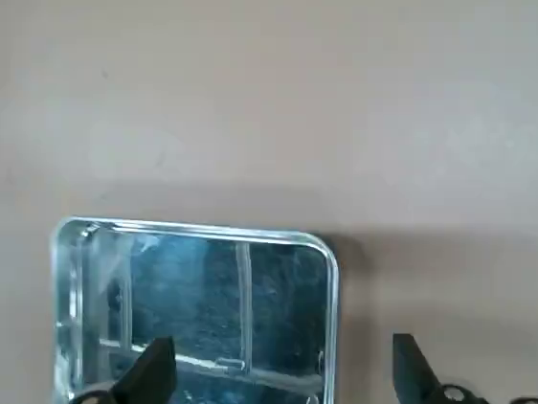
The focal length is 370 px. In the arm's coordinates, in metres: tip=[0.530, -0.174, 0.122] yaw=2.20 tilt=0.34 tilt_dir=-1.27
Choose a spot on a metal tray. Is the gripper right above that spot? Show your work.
Metal tray: at (245, 299)
Spot straight below the gripper: (349, 281)
Error right in the image ~ -0.083 m
Error up in the image ~ -0.019 m
Image right, in the arm's axes = (cos(yaw), sin(yaw)) = (cos(2.20), sin(2.20)) = (-0.589, 0.808)
Image up, in the arm's axes = (-sin(yaw), cos(yaw)) = (-0.808, -0.589)
Move = error right * image right + error up * image up = -0.083 * (-0.589, 0.808) + (-0.019) * (-0.808, -0.589) = (0.064, -0.056) m
Target = tip + move = (0.530, -0.174) + (0.064, -0.056) = (0.594, -0.230) m
Length of the move = sqrt(0.064**2 + (-0.056)**2) = 0.085 m
Lined up (within 0.02 m)? 0.085 >= 0.02, so no
